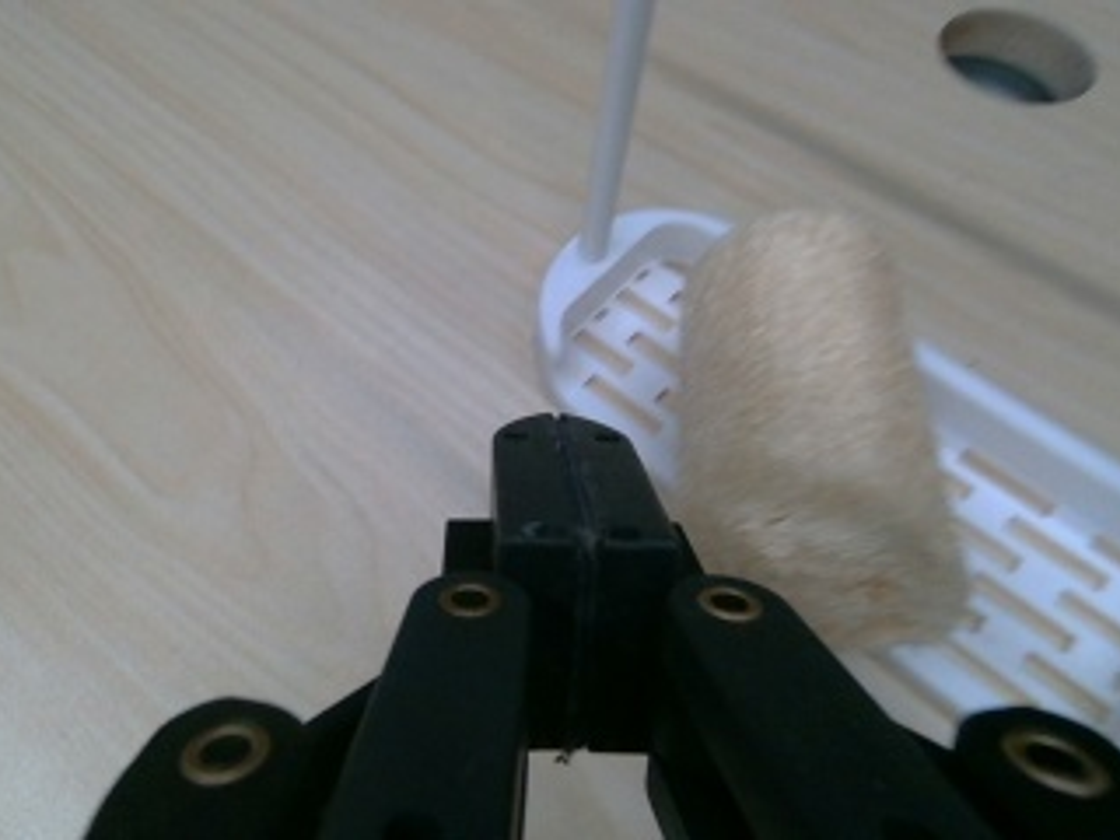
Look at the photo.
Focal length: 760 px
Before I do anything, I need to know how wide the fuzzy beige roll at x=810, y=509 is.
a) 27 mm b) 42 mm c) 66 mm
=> b) 42 mm
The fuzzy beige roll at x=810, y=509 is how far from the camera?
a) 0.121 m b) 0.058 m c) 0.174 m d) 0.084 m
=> a) 0.121 m
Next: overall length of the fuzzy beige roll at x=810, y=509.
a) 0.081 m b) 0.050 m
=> a) 0.081 m
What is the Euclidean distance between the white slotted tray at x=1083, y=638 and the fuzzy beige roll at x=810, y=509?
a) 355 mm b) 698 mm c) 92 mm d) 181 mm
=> c) 92 mm
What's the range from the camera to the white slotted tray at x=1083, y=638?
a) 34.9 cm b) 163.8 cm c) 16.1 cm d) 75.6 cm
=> c) 16.1 cm
